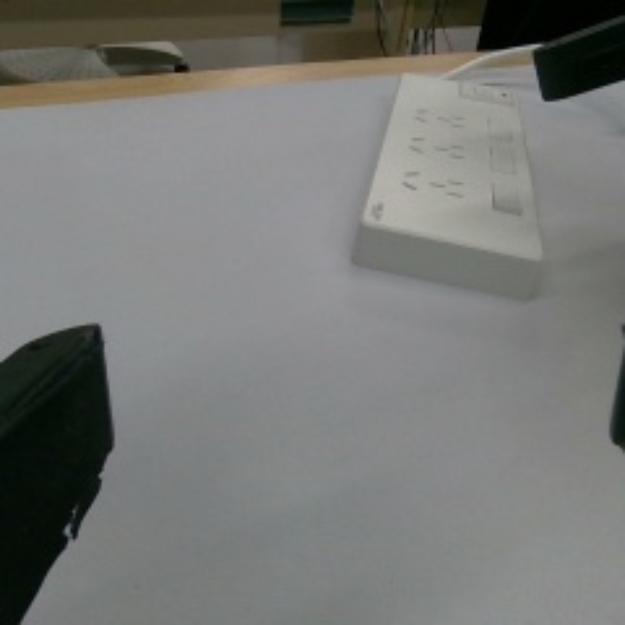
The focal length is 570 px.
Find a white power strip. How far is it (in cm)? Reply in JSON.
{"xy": [449, 227], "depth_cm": 26.8}
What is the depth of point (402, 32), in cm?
155.7
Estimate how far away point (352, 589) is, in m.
0.163
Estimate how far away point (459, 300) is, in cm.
26.6
